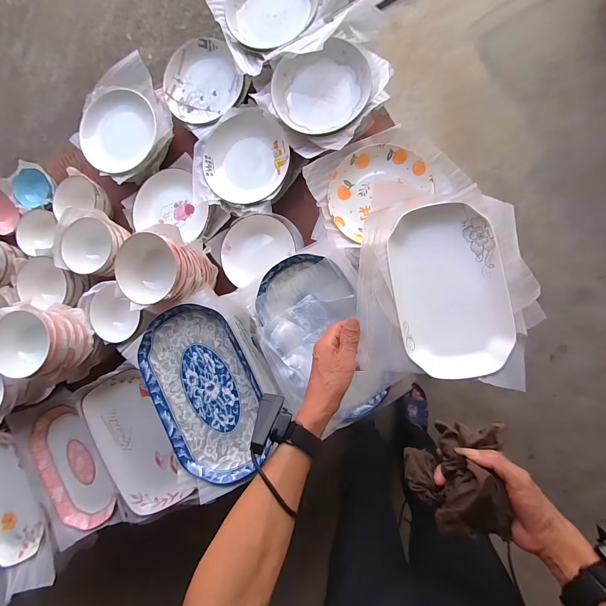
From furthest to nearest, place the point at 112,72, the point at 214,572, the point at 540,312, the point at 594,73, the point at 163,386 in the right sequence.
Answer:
the point at 594,73 > the point at 112,72 > the point at 163,386 > the point at 540,312 > the point at 214,572

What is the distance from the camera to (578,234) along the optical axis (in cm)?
116.4

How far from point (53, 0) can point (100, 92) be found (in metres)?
1.347

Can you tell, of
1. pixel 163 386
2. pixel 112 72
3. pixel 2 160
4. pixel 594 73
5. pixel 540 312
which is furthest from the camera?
pixel 2 160

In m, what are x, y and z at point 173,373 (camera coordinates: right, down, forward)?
(-0.249, 0.136, 0.601)

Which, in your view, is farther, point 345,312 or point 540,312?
point 345,312

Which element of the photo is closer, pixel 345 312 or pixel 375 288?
pixel 375 288

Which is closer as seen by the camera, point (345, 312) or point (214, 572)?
point (214, 572)

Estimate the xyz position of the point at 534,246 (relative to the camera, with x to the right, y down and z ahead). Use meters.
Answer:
(0.915, -0.221, 1.233)

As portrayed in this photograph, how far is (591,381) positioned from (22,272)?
1769mm

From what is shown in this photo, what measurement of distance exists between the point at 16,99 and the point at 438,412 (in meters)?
2.353

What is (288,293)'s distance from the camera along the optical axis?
626 millimetres

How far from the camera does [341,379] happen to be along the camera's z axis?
41.9 cm

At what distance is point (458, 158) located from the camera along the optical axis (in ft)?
4.050

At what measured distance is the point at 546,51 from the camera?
1.086 metres

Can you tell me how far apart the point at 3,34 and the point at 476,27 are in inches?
81.76

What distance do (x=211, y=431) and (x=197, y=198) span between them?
0.501 m

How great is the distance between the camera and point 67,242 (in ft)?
2.299

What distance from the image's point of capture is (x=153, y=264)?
0.614m

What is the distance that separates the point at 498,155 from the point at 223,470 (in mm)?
1403

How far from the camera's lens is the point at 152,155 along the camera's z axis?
74.4 centimetres

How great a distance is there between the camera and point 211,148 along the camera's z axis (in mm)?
714

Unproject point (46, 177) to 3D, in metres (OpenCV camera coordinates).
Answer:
(-0.664, -0.325, 0.807)
